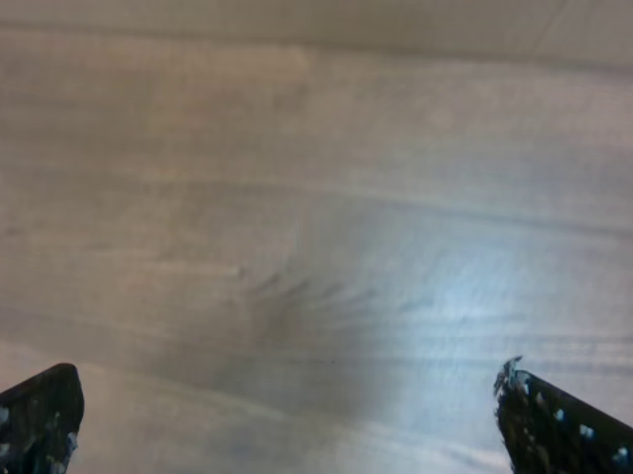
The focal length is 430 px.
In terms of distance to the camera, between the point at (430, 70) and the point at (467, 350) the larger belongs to the point at (430, 70).
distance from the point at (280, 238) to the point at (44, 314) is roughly 0.263m
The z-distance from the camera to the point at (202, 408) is 0.400m.
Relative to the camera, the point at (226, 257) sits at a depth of 0.431m.
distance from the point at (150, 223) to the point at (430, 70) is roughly 0.336m
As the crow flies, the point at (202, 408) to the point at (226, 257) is 0.147m.
